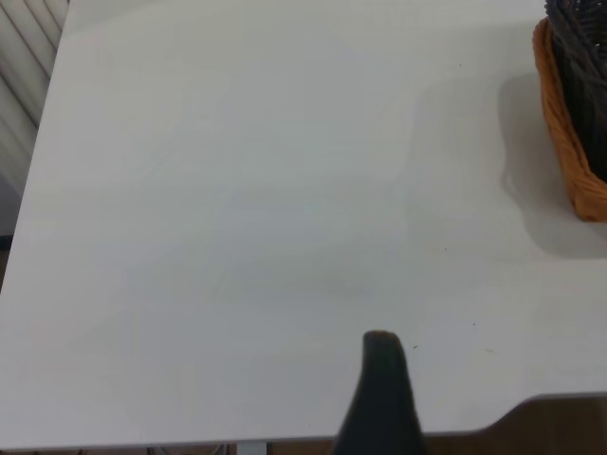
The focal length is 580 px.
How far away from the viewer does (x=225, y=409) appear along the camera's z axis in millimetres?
428

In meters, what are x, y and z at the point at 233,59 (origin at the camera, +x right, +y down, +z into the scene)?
(-0.077, -0.178, 0.592)

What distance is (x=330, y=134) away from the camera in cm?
54.2

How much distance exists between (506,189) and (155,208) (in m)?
0.307

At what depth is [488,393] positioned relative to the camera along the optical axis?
16.61 inches

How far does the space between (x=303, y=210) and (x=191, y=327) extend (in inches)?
5.36

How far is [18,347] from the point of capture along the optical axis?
1.508 feet

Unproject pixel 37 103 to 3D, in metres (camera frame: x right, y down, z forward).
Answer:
(-0.316, -0.152, 0.681)

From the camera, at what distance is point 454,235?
484 mm

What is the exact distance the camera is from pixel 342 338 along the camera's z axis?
0.448 metres

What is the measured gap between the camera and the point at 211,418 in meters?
0.426

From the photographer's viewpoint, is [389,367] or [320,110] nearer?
[389,367]

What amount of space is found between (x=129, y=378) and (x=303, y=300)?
0.144m

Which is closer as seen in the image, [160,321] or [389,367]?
[389,367]

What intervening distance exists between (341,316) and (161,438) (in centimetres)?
15.9

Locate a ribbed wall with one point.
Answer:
(24,86)

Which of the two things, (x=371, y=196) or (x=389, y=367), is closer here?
(x=389, y=367)

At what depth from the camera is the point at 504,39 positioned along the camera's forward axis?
0.584 metres
